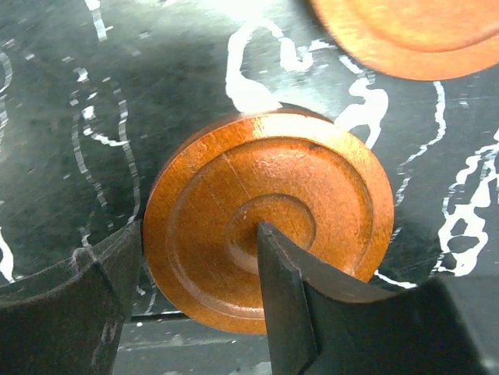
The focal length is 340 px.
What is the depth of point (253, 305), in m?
0.162
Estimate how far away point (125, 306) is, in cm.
11.6
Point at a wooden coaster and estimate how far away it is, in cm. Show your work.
Location: (276, 168)
Edge pixels: (151, 272), (376, 159)
Apparent size = √((376 - 151)² + (272 - 159)²) = 252 px
Actual size ≈ 10.5 cm
Depth = focal length · actual size / apparent size = 340 · 10.5 / 252 = 14.2 cm
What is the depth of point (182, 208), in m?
0.139
